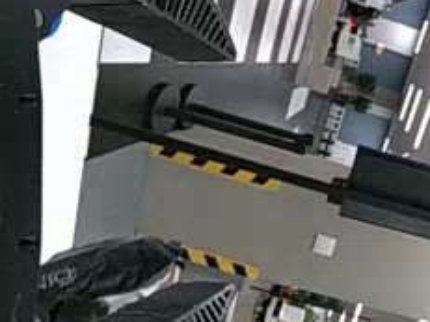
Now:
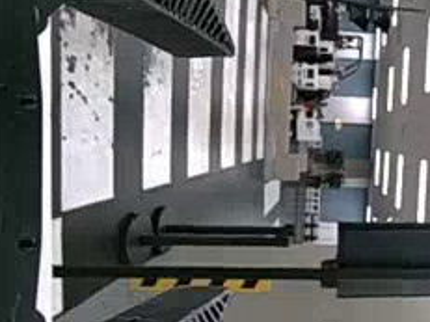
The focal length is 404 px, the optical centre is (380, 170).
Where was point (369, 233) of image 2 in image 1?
[385, 164]
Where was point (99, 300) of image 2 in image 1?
[120, 157]
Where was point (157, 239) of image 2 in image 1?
[181, 113]
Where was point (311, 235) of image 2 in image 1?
[325, 150]
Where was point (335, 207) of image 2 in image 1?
[355, 130]
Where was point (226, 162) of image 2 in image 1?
[261, 57]
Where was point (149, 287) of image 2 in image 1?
[168, 157]
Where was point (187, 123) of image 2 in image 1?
[232, 7]
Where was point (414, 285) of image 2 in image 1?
[414, 224]
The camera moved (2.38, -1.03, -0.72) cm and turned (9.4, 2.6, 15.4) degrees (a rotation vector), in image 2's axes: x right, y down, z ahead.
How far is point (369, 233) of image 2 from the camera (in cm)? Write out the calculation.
In image 1: (385, 164)
Lens distortion: small
Corrected for the turn = (385, 164) rotated by (-9.4, -2.6, -15.4) degrees = (374, 231)
Shift in x = 374 - 369 = 5 px, too small to triangulate
Depth ~ 174.6 cm
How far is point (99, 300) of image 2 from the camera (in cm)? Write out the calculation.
In image 1: (120, 157)
Lens distortion: small
Corrected for the turn = (120, 157) rotated by (-9.4, -2.6, -15.4) degrees = (102, 300)
Shift in x = 102 - 99 = 3 px, too small to triangulate
Depth ~ 198.9 cm
